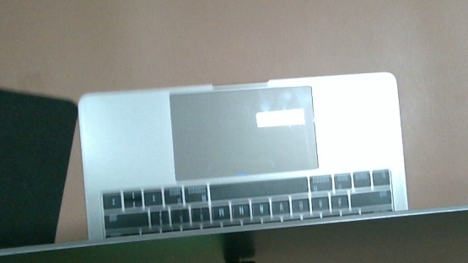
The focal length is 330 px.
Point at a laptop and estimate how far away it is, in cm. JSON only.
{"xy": [208, 158], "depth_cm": 30.8}
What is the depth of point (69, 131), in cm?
30.8
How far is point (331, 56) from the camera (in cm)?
32.3
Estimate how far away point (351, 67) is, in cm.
32.4
